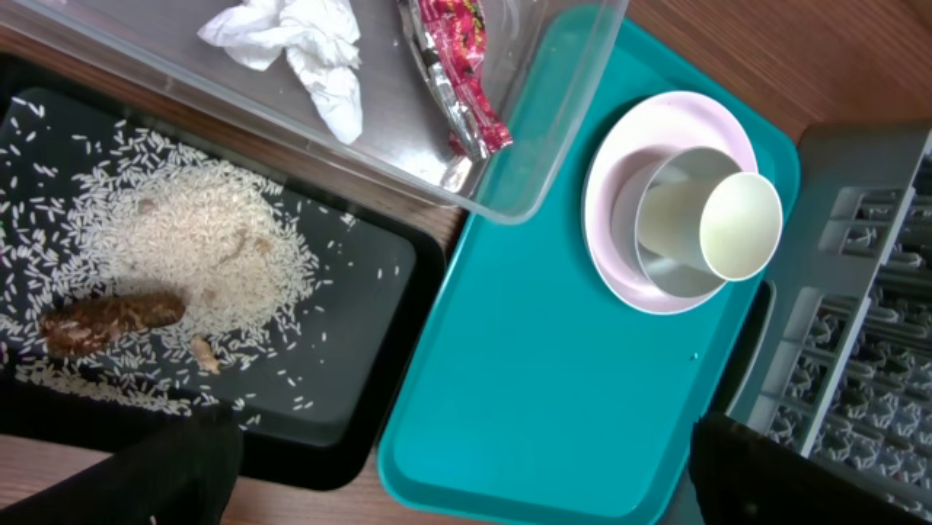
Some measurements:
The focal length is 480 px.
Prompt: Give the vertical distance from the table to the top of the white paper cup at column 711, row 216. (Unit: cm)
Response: 9.8

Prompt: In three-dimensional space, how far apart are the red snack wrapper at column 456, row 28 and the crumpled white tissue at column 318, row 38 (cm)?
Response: 9.5

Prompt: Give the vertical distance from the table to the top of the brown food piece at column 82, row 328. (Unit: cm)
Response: 2.5

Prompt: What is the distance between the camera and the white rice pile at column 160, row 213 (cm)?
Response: 28.5

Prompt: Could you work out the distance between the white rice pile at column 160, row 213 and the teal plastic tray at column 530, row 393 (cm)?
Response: 30.1

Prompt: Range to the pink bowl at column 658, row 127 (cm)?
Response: 39.2

